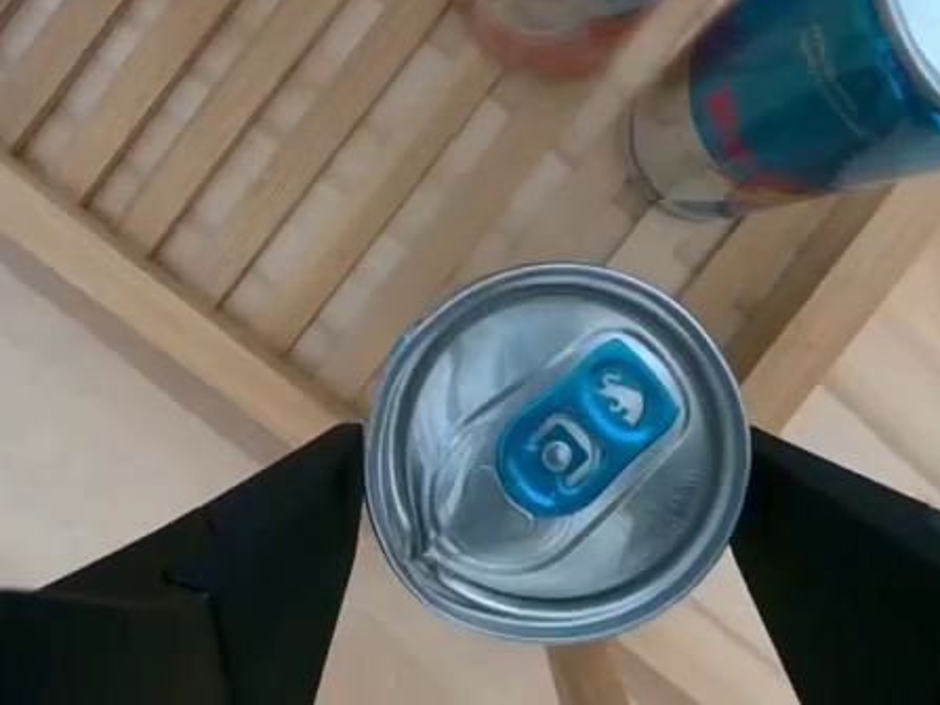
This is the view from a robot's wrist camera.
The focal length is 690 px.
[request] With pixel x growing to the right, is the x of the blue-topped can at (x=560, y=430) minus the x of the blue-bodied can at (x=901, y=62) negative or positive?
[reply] negative
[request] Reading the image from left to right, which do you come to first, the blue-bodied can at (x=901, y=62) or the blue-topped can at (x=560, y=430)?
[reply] the blue-topped can
